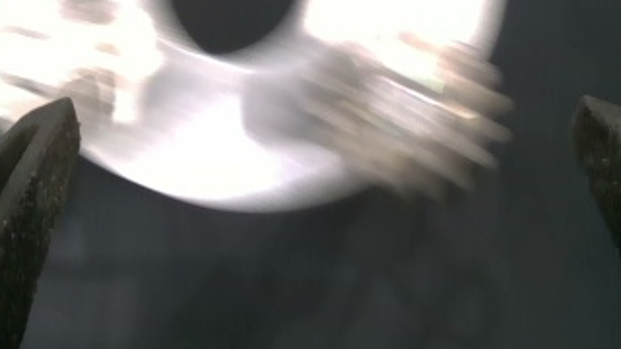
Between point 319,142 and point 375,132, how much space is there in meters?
0.018

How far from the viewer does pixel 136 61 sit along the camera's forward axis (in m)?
0.177

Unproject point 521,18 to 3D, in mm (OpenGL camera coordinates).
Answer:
(63, 47, -193)

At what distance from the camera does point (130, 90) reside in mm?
179

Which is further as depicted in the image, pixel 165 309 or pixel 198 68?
pixel 165 309

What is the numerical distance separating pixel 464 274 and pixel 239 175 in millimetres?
86

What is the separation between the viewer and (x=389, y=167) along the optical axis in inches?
7.18

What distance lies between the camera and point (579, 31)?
197 millimetres

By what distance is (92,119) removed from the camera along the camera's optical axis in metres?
0.178

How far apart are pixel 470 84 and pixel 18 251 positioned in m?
0.134

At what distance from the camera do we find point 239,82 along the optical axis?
0.603 feet

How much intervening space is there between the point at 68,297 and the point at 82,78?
7.9cm

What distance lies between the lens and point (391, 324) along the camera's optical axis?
223 millimetres

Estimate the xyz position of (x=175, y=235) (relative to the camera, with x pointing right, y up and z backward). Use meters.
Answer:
(-0.044, -0.020, -0.204)

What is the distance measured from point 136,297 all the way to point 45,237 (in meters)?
0.111

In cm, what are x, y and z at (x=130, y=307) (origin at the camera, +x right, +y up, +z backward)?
(-6.1, -4.5, -21.0)

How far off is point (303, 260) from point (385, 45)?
0.252 ft

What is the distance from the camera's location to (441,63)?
172mm

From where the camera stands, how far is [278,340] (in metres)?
0.221

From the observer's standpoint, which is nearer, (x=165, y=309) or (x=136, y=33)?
(x=136, y=33)
